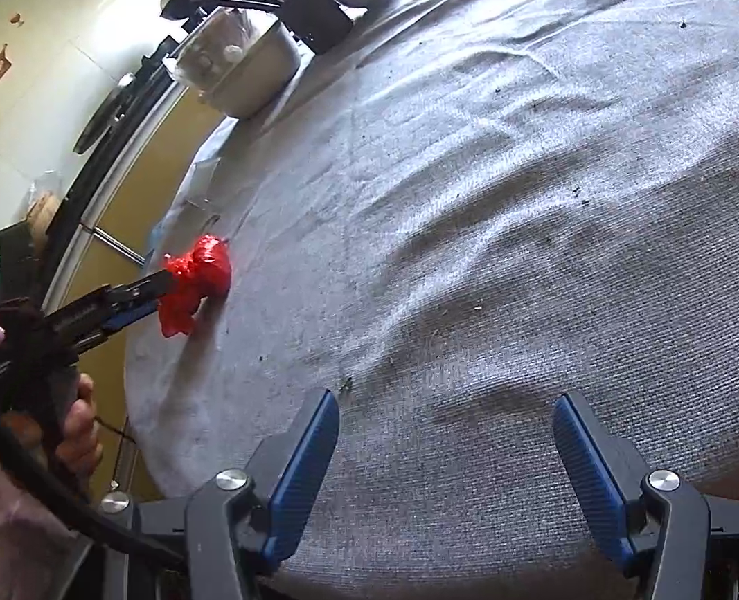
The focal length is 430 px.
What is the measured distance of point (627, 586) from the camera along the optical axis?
0.314 feet

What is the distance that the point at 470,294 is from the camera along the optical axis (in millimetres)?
178

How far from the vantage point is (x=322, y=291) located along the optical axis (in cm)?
25.2

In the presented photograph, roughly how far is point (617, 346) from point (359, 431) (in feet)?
0.378

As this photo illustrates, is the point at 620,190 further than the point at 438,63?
No

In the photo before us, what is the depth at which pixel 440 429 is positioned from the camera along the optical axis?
16.1 centimetres

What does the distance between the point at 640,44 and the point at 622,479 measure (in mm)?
233

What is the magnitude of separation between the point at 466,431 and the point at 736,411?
97mm

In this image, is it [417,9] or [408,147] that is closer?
[408,147]

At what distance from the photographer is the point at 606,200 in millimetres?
151

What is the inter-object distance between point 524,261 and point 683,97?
11.6 centimetres

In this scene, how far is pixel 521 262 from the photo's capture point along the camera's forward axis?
0.549ft

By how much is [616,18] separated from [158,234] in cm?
64.2

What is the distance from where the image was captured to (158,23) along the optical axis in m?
1.200

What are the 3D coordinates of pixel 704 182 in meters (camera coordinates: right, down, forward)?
(0.125, -0.045, 0.120)

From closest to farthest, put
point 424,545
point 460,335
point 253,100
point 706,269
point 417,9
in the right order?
point 706,269
point 424,545
point 460,335
point 417,9
point 253,100

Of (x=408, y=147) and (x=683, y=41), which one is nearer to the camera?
(x=683, y=41)

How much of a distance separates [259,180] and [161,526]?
39.3 cm

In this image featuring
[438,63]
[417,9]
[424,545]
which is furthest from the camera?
[417,9]

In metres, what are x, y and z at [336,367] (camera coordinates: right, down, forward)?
(-0.017, 0.034, 0.215)

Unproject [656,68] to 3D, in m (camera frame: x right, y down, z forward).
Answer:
(0.144, -0.122, 0.160)

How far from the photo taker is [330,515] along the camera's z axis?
6.94 inches

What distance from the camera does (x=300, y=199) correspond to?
0.329m
